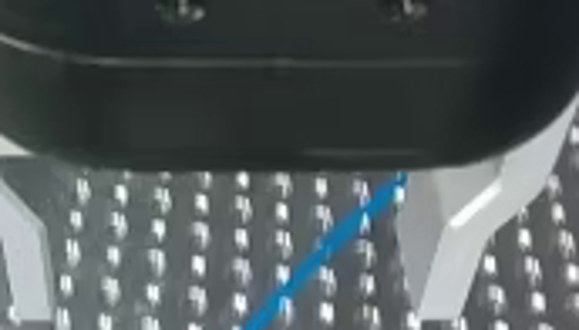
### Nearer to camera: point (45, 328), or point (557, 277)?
point (45, 328)

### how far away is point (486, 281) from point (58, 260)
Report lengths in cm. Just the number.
14.3

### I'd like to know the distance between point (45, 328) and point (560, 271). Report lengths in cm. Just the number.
17.7

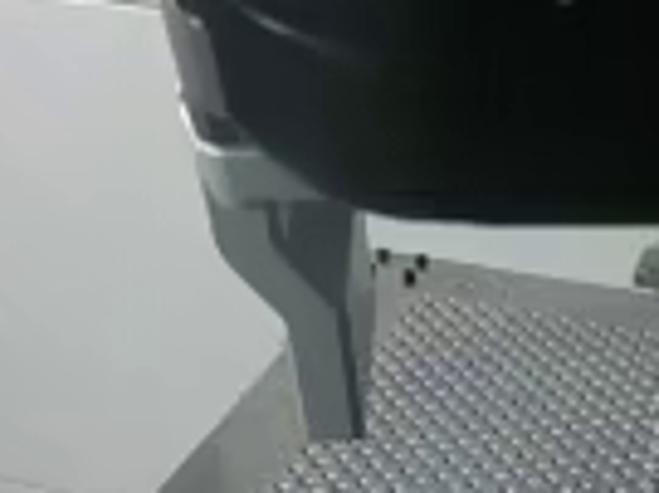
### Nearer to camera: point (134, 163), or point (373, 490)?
point (373, 490)

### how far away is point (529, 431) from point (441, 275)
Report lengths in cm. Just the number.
22.0

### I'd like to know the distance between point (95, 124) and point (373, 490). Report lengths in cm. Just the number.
110.1

